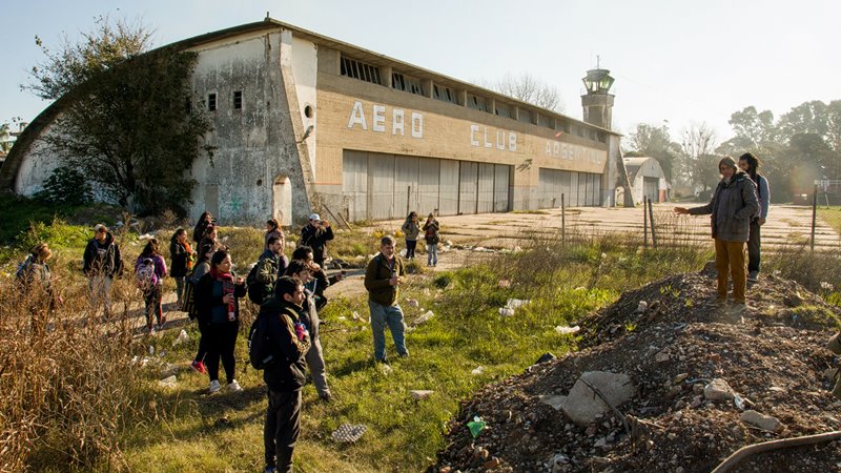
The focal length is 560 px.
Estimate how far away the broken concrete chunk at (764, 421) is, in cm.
341.0
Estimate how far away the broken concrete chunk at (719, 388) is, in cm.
382.4
